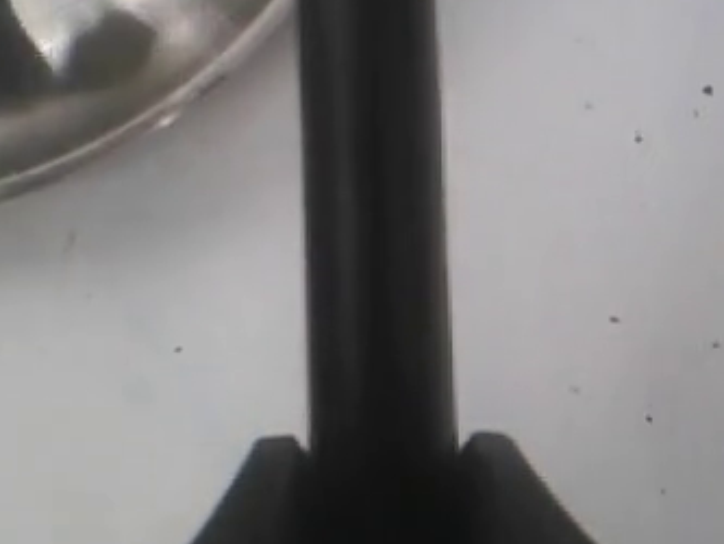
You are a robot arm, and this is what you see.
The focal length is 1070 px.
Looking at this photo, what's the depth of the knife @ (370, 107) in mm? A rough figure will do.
approximately 107 mm
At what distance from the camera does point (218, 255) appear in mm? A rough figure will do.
approximately 244 mm
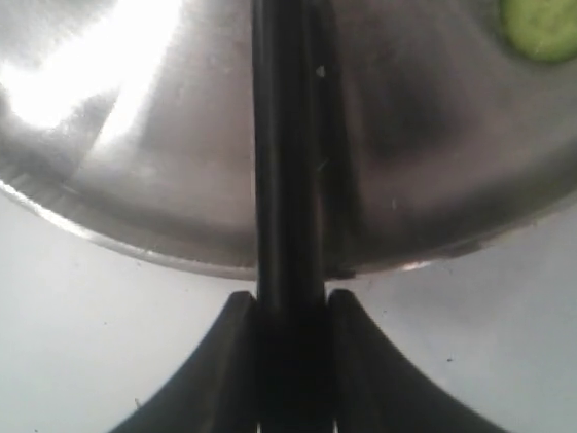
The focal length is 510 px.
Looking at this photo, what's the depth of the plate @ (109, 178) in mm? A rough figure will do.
approximately 156 mm
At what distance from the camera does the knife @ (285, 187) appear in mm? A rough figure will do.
approximately 105 mm
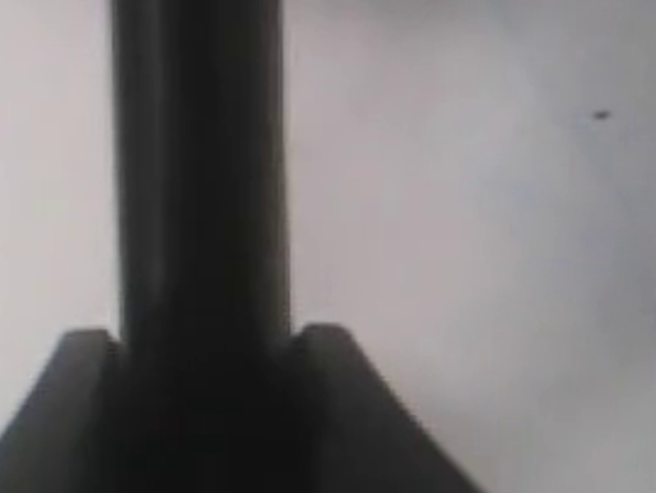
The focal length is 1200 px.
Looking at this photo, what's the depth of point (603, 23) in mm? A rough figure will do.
approximately 126 mm
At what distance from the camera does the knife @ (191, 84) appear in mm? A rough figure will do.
approximately 103 mm
